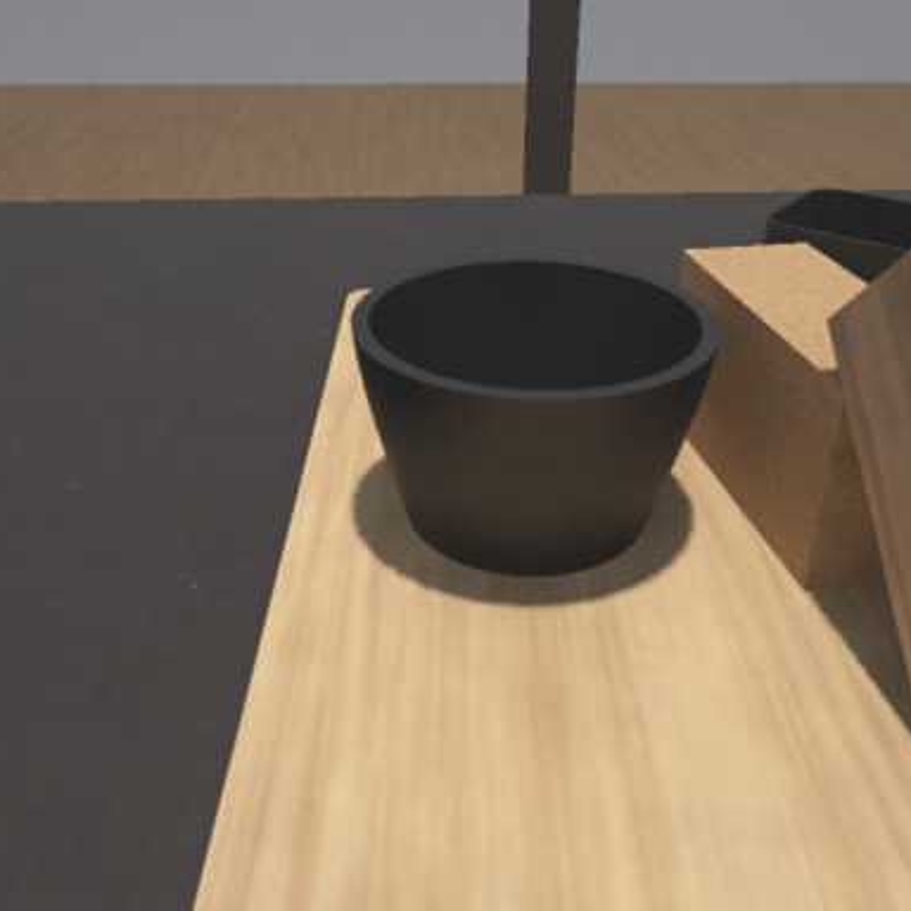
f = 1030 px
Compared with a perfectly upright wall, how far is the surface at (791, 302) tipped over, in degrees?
90
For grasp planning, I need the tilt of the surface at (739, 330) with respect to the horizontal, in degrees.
90
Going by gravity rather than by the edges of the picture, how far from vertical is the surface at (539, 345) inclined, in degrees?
13
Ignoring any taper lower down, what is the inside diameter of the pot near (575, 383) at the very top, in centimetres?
9.4
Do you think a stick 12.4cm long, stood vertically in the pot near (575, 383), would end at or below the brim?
No.
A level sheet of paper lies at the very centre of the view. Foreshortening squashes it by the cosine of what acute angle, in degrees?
60
